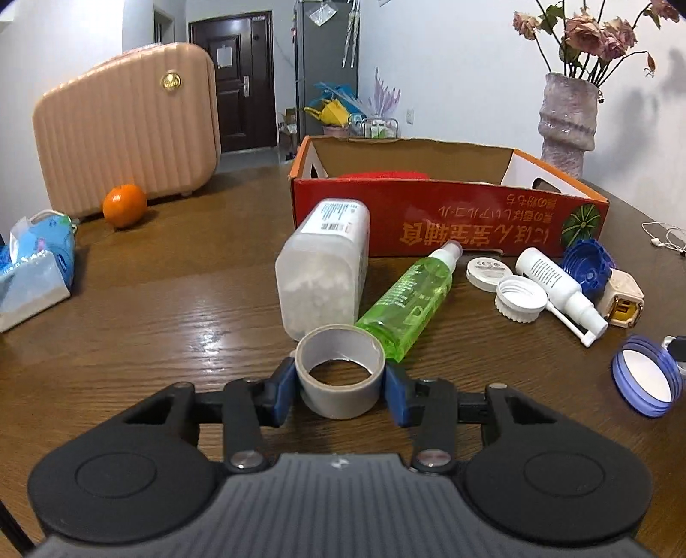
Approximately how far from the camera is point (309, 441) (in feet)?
0.46

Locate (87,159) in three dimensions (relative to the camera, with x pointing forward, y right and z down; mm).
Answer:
(334, -374, -185)

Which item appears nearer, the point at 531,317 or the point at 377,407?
the point at 377,407

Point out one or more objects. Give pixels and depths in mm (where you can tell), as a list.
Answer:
- white spray bottle (557, 283): 205 mm
- suitcase (124, 128): 332 mm
- grey tape roll (340, 371): 167 mm
- green spray bottle (411, 295): 183 mm
- clear swab container (322, 274)

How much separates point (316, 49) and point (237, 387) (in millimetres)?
3081

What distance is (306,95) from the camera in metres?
2.55

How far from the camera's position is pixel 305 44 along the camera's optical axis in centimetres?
225.2

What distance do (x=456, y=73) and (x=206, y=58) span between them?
1246 mm

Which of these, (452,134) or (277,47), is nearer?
(452,134)

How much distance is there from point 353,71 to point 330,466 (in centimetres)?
314.7

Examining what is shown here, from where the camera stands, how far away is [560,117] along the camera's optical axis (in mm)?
463

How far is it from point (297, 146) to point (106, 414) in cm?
326.3

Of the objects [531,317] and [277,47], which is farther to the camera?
[277,47]

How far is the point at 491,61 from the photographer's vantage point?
0.91 m

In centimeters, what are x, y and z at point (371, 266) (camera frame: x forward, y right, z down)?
(26.0, 2.4, -1.6)

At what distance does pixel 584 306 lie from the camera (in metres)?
0.18

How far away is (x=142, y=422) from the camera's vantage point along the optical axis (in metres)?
0.07

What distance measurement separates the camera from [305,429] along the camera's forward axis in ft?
0.48
